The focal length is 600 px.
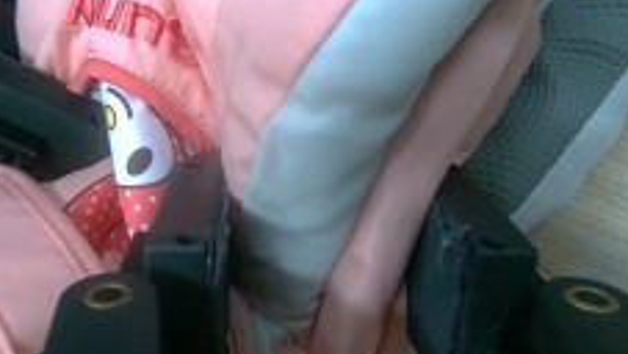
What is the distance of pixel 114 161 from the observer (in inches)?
3.66

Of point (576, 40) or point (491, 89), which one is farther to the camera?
point (576, 40)

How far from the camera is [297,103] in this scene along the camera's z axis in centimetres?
7.4

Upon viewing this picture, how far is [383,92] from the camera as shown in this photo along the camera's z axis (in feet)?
0.238

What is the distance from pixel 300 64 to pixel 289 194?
1.8 cm

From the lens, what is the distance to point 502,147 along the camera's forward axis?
0.393ft

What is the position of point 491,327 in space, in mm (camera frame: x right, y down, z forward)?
(22, 19, 77)

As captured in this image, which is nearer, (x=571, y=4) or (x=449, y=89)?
(x=449, y=89)

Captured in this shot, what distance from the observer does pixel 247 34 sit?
7.7 centimetres

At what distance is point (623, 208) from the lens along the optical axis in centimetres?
13.1

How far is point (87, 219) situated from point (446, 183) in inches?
2.18

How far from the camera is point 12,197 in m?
0.089

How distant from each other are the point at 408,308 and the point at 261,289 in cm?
2.2

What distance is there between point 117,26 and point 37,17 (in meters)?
0.017

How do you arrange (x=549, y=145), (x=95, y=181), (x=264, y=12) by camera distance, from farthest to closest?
(x=549, y=145) > (x=95, y=181) > (x=264, y=12)

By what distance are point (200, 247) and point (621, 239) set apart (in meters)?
0.096

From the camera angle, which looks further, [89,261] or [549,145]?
[549,145]

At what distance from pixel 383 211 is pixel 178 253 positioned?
1.19 inches

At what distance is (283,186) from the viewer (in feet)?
0.264

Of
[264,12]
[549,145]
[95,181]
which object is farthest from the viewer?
[549,145]

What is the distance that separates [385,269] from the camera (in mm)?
88

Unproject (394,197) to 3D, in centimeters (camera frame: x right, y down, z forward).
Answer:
(1.1, 0.3, 8.5)

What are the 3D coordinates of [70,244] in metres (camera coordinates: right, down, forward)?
(-0.036, 0.010, 0.086)
